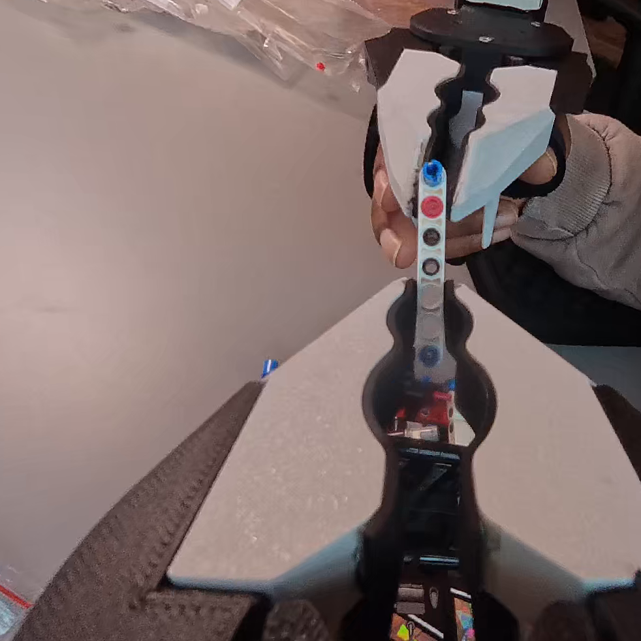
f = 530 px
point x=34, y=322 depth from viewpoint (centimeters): 29
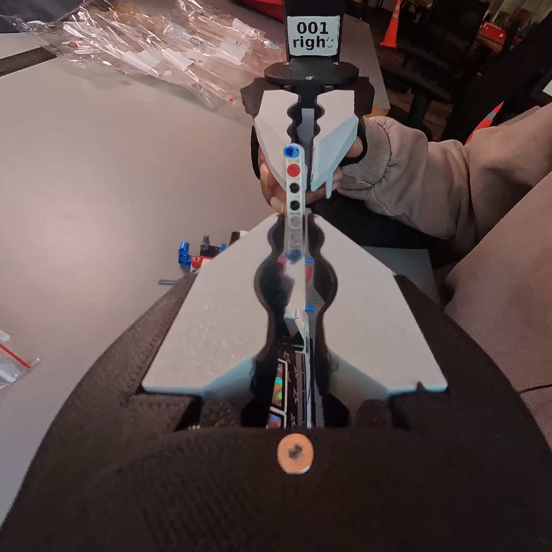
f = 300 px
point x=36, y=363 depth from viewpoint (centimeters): 21
